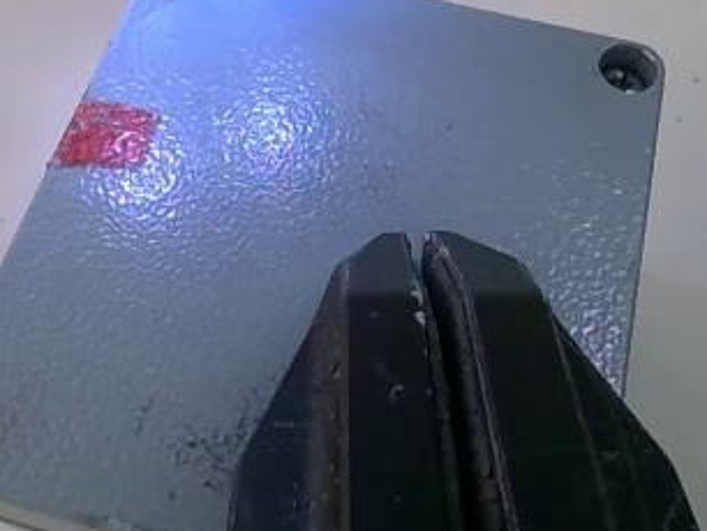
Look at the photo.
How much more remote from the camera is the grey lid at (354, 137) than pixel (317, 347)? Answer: 33 mm
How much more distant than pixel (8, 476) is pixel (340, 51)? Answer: 27 mm
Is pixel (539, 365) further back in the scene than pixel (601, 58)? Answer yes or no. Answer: no
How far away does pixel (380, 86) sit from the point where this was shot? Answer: 119 mm
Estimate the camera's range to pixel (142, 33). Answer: 122 mm
